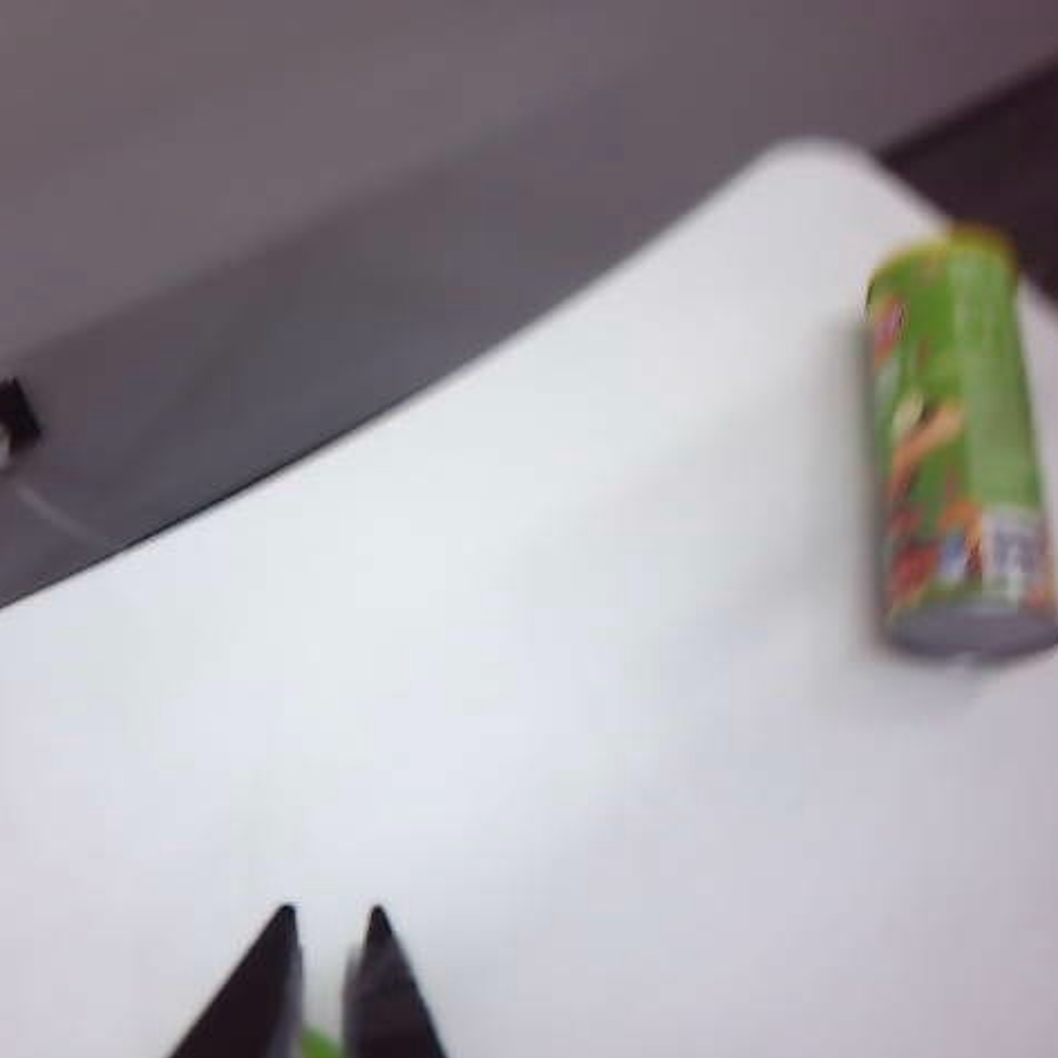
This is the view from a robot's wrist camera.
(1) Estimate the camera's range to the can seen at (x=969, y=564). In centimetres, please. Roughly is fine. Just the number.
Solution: 42
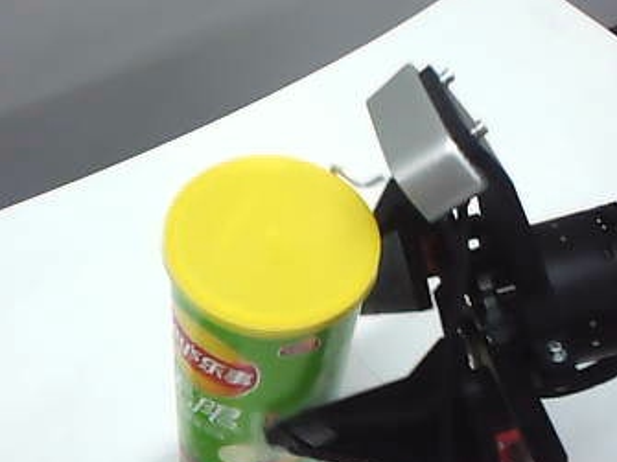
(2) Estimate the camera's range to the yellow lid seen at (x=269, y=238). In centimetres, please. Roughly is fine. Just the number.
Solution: 27
